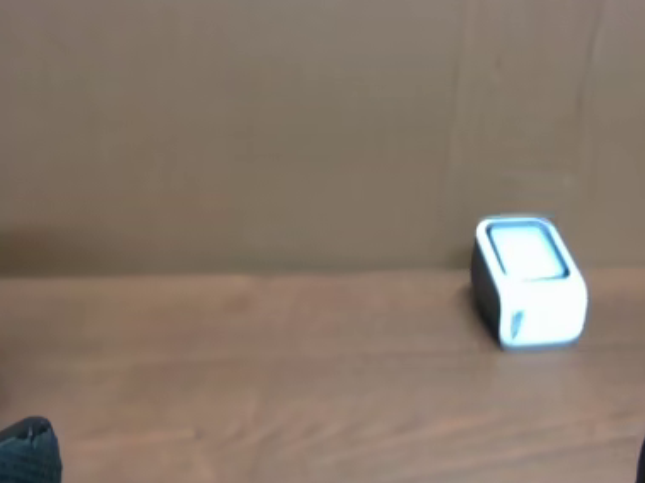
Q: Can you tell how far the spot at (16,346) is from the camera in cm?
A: It's about 55.4 centimetres away.
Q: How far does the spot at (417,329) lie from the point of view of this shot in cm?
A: The depth is 57.6 centimetres.
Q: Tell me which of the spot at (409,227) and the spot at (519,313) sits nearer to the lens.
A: Looks like the spot at (519,313).
